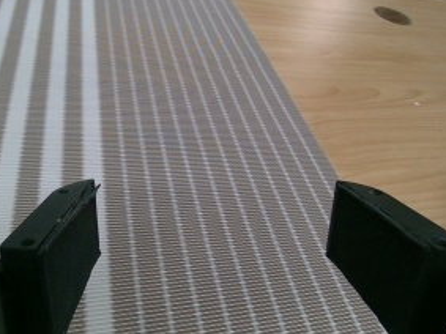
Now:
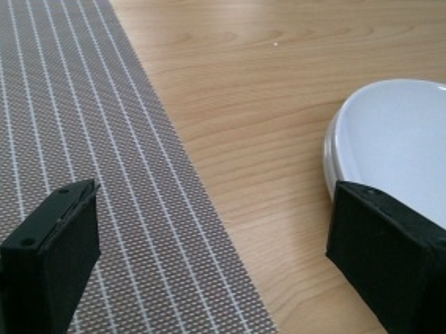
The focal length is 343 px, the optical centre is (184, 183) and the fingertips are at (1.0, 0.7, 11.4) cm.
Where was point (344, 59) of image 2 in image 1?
out of view
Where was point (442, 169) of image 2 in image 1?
out of view
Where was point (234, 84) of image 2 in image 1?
[383, 140]
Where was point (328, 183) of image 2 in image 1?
out of view
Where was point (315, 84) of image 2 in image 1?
out of view
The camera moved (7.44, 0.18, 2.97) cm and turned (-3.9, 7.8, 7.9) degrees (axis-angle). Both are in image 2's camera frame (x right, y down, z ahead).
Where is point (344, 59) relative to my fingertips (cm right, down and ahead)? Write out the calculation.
Same point in image 1: out of view, so can't triangulate
Estimated depth ~ 30.2 cm
Right of the camera = (x - centre x) * depth / focal length = (344 - 184) * 30.2 / 343 = 14.1 cm
Down from the camera = (y - centre y) * depth / focal length = (59 - 183) * 30.2 / 343 = -10.9 cm
Offset = (right, down, depth) - fingertips = (14.1, -10.9, 30.2) - (1.0, 0.7, 11.4) = (13.1, -11.6, 18.8) cm
If I closed now, would that point be between the fingertips? no
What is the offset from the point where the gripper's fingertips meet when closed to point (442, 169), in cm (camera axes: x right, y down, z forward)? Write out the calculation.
Same point in image 1: out of view, so can't triangulate
Estimated depth ~ 21.9 cm
Right of the camera = (x - centre x) * depth / focal length = (442 - 184) * 21.9 / 343 = 16.5 cm
Down from the camera = (y - centre y) * depth / focal length = (169 - 183) * 21.9 / 343 = -0.9 cm
Offset = (right, down, depth) - fingertips = (16.5, -0.9, 21.9) - (1.0, 0.7, 11.4) = (15.5, -1.6, 10.5) cm
If I closed now, would that point be between the fingertips? no
